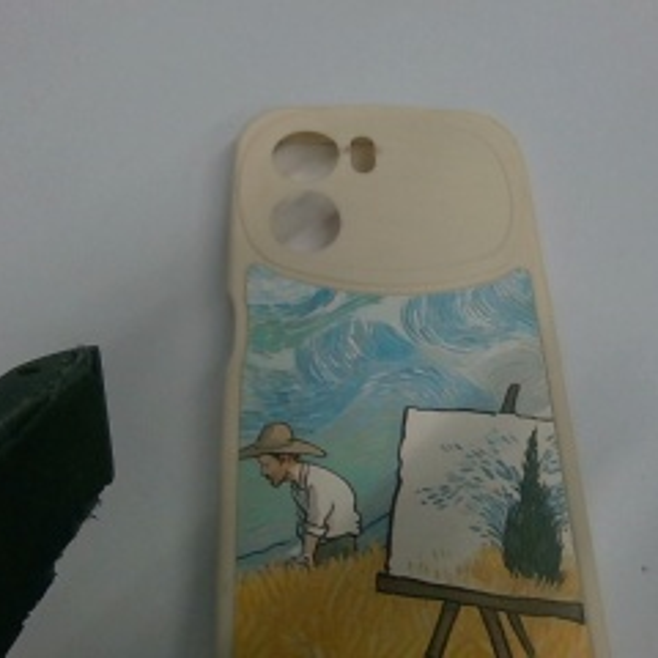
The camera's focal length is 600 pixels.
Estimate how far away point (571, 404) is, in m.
0.156
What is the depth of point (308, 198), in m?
0.162
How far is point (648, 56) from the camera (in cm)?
20.4
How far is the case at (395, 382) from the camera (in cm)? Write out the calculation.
Physical size ≈ 8.1 cm
Edge pixels: (228, 382), (563, 382)
Size in the image = 563 - 228 = 335 px
Distance from the camera = focal length × physical size / size in the image = 600 × 8.1 / 335 = 14.5 cm
